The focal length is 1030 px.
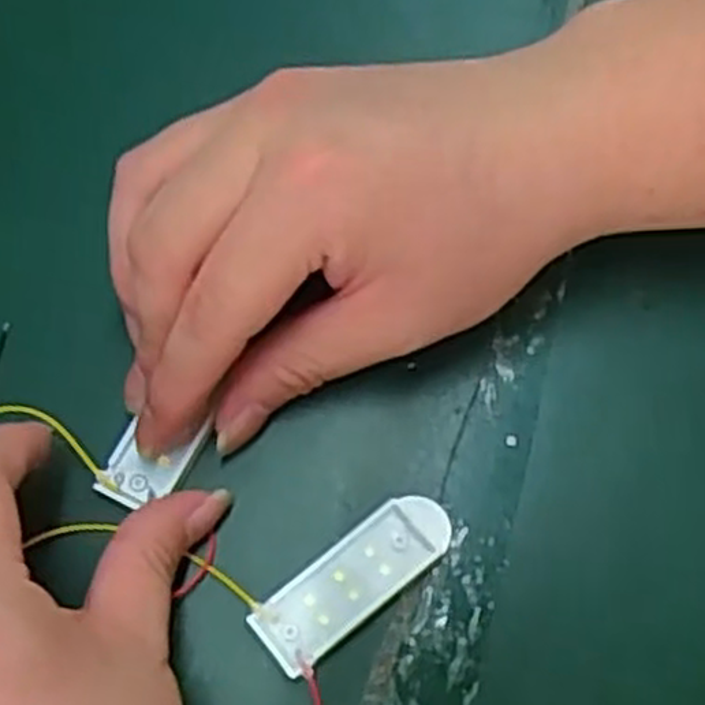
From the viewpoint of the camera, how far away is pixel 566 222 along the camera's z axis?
10.46 inches

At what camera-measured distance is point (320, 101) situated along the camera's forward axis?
24.8 cm

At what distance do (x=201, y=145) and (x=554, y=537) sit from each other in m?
0.14

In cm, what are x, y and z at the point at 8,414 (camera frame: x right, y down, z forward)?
(-9.4, 1.7, 27.6)

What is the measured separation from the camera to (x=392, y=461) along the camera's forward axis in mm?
282

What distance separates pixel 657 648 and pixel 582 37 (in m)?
0.16

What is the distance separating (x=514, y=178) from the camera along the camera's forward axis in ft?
0.83

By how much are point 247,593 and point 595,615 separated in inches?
3.59

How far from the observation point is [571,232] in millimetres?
270

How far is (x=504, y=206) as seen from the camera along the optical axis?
0.25 m

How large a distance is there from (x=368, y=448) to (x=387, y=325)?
1.50 inches

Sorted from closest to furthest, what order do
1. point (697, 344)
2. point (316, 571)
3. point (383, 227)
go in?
1. point (383, 227)
2. point (316, 571)
3. point (697, 344)

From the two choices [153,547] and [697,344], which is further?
[697,344]

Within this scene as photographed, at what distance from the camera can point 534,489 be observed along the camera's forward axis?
279 millimetres

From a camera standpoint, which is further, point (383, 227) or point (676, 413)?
point (676, 413)

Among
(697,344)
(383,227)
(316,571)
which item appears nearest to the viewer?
(383,227)

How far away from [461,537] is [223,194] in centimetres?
11.0

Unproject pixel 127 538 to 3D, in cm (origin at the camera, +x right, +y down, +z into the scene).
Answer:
(-5.6, 4.6, 25.2)

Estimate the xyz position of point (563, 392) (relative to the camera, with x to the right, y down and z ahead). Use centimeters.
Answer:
(6.0, 1.1, 29.1)

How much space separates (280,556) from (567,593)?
77 millimetres

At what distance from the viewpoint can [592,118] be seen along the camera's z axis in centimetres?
25.7

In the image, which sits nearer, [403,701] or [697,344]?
[403,701]

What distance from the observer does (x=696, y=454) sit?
282mm
